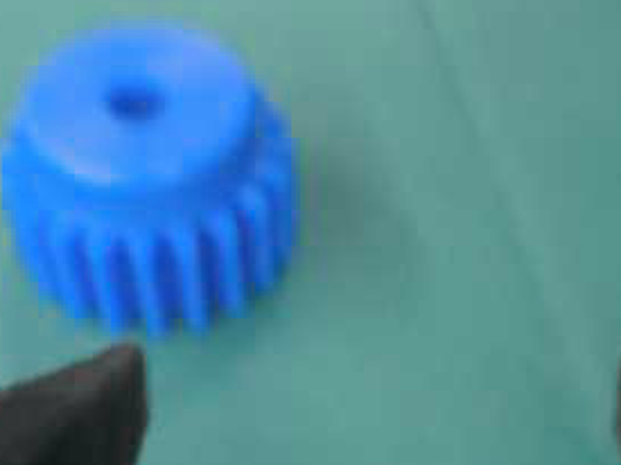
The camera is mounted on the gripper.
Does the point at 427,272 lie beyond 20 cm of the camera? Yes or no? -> Yes
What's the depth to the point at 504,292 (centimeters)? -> Maybe 33.7 cm.
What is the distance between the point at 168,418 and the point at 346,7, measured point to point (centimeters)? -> ~14.5 cm
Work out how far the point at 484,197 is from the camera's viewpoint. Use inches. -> 14.1 in.
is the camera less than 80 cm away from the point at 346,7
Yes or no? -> Yes
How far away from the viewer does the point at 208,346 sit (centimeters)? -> Roughly 32.9 cm.
